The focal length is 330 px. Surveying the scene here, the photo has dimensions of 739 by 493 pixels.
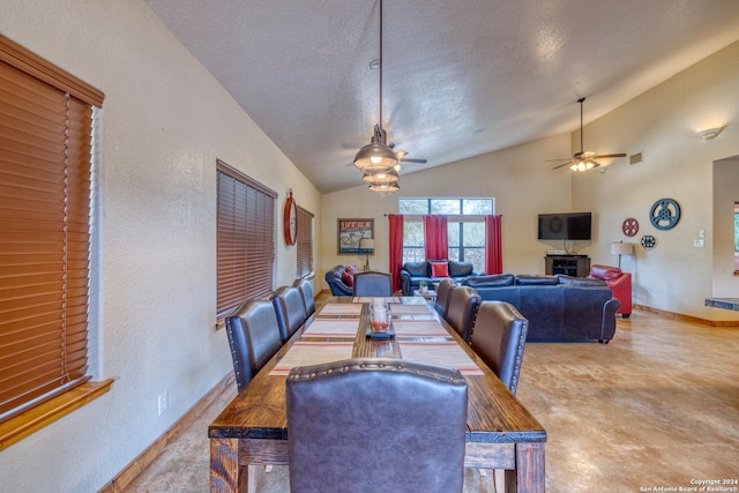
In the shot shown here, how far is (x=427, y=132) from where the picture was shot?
5.19 meters

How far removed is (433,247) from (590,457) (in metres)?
6.19

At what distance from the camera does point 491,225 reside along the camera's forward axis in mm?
8055

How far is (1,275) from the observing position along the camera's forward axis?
1.16m

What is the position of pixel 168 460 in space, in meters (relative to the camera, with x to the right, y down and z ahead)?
(-1.14, 1.21, 1.86)

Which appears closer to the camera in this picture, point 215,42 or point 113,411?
point 113,411

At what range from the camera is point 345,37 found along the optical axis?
2.36m

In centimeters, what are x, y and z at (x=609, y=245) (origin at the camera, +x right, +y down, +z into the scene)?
(499, -2, 686)

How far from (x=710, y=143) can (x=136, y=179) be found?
7.17 meters

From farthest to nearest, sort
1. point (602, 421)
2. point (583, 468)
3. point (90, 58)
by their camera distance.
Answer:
point (602, 421) → point (583, 468) → point (90, 58)

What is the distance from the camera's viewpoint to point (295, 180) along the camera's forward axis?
17.2 ft

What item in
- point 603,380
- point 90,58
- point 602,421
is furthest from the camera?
point 603,380

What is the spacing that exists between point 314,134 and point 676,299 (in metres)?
6.29

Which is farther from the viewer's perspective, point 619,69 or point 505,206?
point 505,206

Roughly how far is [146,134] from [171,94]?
397 mm

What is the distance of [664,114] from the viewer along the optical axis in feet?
18.4

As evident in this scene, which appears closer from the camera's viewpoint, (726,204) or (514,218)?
(726,204)

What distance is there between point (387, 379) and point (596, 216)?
828 centimetres

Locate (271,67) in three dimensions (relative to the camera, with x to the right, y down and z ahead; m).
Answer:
(-0.74, -1.36, 2.49)

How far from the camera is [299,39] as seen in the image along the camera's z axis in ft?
7.36

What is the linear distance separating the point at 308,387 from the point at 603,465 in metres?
2.06

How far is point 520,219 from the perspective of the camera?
26.7 ft

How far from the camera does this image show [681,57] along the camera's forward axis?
184 inches
